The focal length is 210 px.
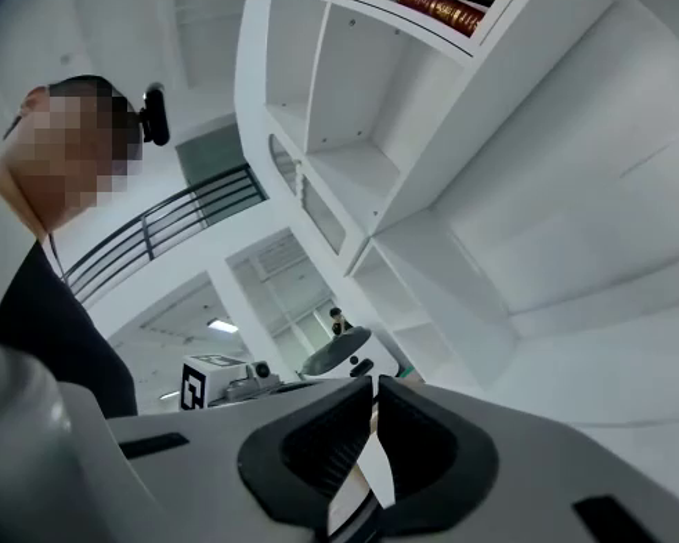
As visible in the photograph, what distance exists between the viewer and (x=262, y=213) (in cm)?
231.9

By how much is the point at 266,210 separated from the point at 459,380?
2.409m

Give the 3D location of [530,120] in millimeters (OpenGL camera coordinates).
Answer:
(360, 304, -252)

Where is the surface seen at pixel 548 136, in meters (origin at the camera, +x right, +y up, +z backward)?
(0.388, 0.268, -0.237)

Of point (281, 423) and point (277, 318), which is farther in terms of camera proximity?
point (277, 318)

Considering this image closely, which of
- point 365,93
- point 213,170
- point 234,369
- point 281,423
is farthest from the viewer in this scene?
point 213,170

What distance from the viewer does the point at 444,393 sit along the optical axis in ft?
0.257

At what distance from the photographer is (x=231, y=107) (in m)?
2.828

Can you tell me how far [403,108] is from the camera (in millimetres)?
477

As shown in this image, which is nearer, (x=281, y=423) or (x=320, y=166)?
(x=281, y=423)

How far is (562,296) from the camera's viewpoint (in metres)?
0.338

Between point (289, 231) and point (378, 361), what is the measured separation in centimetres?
175.0

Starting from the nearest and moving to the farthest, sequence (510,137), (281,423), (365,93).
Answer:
(281,423) < (510,137) < (365,93)

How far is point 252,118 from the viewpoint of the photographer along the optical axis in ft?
5.353

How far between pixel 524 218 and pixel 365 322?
1494 millimetres

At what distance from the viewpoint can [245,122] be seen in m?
1.885

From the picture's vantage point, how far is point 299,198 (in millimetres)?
753

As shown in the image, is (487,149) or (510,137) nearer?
(510,137)

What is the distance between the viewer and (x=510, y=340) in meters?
0.476

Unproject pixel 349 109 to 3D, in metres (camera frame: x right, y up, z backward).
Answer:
(0.012, 0.444, -0.492)

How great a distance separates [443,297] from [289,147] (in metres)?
0.641

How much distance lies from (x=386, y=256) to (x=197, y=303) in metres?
3.670

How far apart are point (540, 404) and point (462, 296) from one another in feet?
1.050
